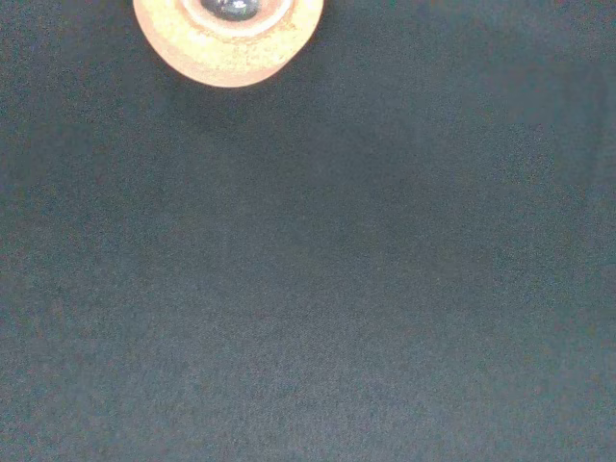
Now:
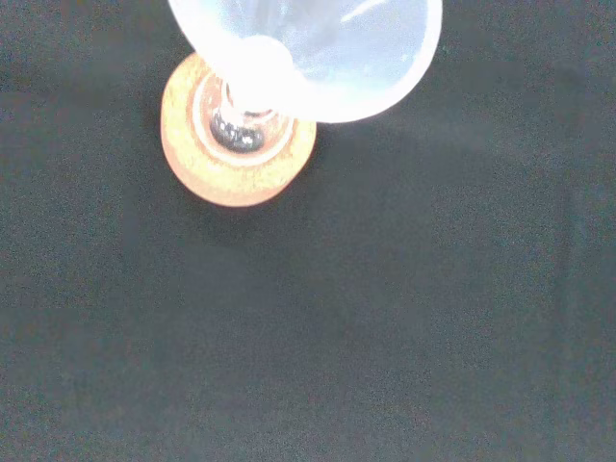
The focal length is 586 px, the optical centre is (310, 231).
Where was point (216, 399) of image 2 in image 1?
[203, 305]
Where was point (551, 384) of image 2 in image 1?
[566, 294]
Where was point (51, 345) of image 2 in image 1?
[14, 242]
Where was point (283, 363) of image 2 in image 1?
[278, 268]
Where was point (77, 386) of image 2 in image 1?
[46, 288]
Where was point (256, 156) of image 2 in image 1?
[250, 25]
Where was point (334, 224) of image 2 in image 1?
[340, 112]
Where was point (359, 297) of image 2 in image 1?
[365, 198]
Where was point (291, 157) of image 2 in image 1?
[293, 28]
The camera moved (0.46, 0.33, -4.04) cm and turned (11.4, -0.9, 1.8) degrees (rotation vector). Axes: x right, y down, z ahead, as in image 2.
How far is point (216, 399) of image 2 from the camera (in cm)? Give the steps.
In image 1: (203, 305)
Lens distortion: small
With the camera's turn undone = (203, 305) rotated by (-11.4, 0.9, -1.8) degrees = (212, 431)
Disparity in y = 431 - 399 = 32 px
Pixels from centre = 431 - 231 = 200 px
Depth = (focal length * move down - pixels from centre * move ahead) / disparity = (586 * 0.33 - 200 * (-4.04)) / 32 = (193.38 - (-808)) / 32 = 1001.38 / 32 = 31.3 cm
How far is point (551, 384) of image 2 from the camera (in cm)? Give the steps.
In image 1: (566, 294)
Lens distortion: small
With the camera's turn undone = (566, 294) rotated by (-11.4, 0.9, -1.8) degrees = (592, 408)
Disparity in x = 592 - 551 = 41 px
Pixels from centre = 592 - 310 = 282 px
Depth = (focal length * move right - pixels from centre * move ahead) / disparity = (586 * 0.46 - 282 * (-4.04)) / 41 = (269.56 - (-1139.28)) / 41 = 1408.84 / 41 = 34.4 cm
